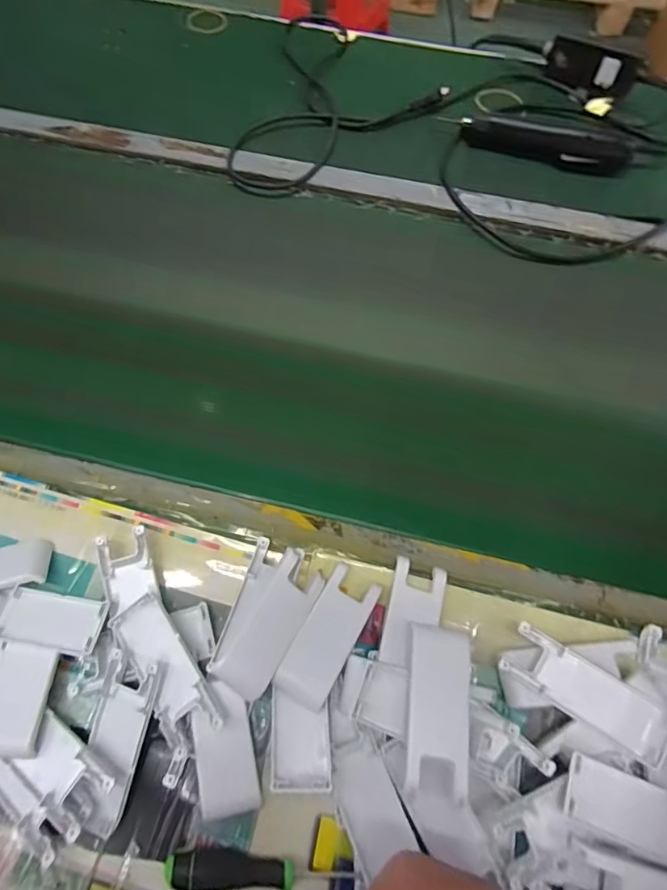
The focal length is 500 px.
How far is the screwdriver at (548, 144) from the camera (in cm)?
62.6
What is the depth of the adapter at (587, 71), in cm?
67.4
